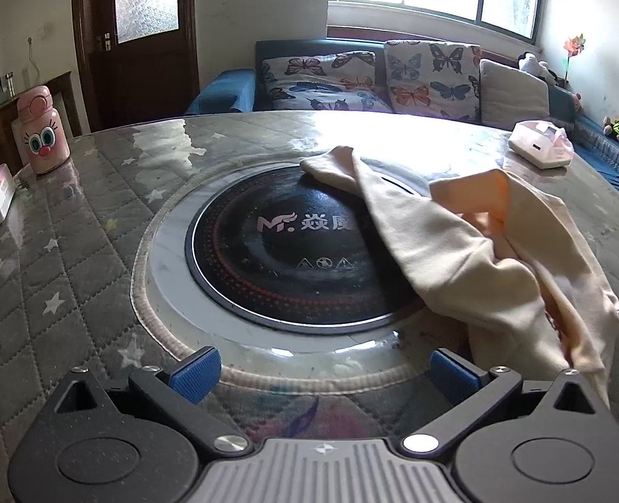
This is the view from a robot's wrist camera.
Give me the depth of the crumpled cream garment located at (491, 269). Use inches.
~6.5 inches
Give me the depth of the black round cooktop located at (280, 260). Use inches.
~10.2 inches
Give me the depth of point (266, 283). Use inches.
~9.5 inches
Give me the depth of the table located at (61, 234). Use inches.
~11.3 inches
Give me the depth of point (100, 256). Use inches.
~10.1 inches
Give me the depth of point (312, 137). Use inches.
~17.7 inches
